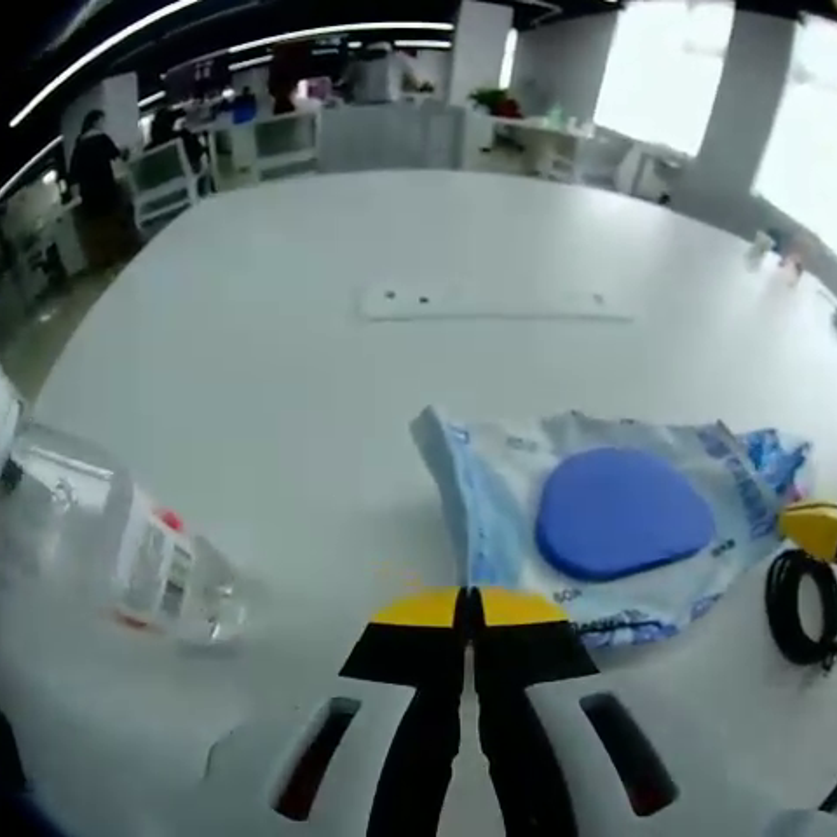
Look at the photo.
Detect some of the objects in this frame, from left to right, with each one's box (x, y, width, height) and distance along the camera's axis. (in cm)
- white plastic strip: [359, 282, 276, 41], 34.1 cm
- blue wet wipes pack: [412, 408, 399, 237], 15.1 cm

